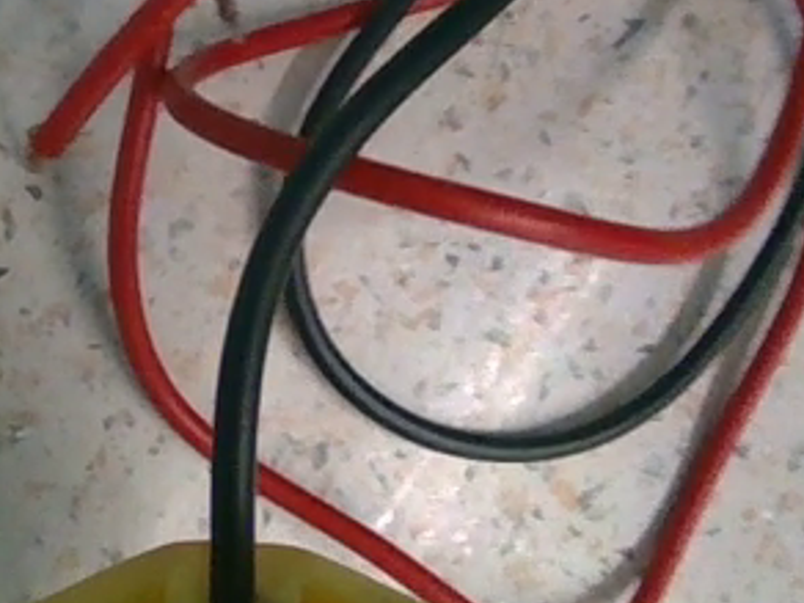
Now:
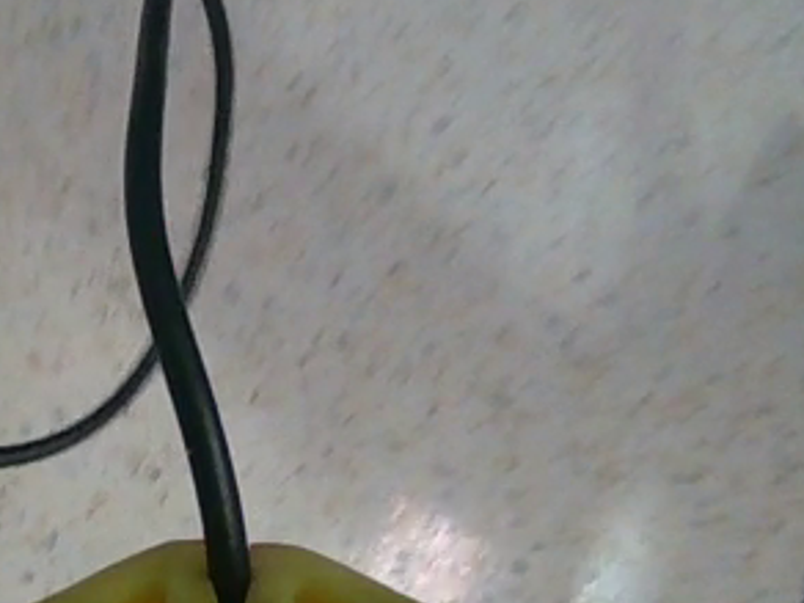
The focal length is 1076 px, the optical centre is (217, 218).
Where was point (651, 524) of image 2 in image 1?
out of view
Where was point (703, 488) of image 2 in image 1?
out of view
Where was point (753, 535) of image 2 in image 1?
out of view
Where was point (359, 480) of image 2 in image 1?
out of view
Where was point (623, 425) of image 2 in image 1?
out of view
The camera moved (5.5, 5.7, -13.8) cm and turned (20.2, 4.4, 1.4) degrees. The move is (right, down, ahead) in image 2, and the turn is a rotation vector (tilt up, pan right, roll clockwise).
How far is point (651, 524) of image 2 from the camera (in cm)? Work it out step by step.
Match in image 1: out of view, so can't triangulate
Depth by eye ≈ 27.9 cm
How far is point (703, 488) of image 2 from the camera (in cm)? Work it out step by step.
Match in image 1: out of view, so can't triangulate
Depth by eye ≈ 28.8 cm
